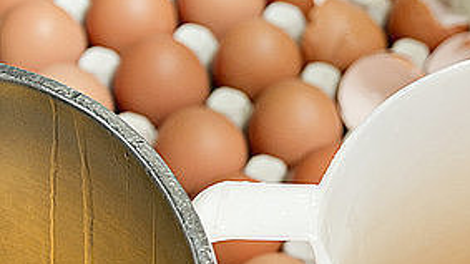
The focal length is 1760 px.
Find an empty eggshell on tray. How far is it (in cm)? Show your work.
Location: (372, 85)
Edge pixels: (339, 110), (409, 60)
Apparent size = √((409 − 339)² + (110 − 60)²) = 86 px
Actual size ≈ 4.1 cm
Distance = focal length × actual size / apparent size = 1760 × 4.1 / 86 = 83.9 cm
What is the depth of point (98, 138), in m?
0.53
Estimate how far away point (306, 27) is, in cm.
90.1
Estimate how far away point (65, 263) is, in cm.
57.2
